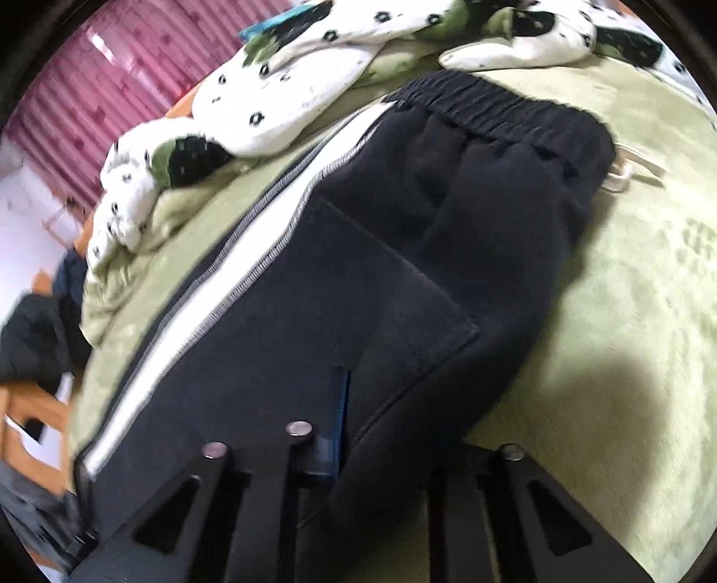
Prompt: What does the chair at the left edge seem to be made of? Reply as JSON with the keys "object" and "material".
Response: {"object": "chair", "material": "wood"}

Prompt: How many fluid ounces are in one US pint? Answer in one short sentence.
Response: There are 16 US fluid ounces in one US pint.

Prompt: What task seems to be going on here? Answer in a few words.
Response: Folding or arranging clothing

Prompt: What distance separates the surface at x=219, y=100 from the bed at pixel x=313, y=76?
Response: 20.7 cm

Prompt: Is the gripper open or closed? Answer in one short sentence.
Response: The gripper looks open, with a gap between its two jaws.

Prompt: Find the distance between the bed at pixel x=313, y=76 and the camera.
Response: 29.9 cm

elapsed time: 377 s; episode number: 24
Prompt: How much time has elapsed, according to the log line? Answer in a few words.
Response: 377 seconds

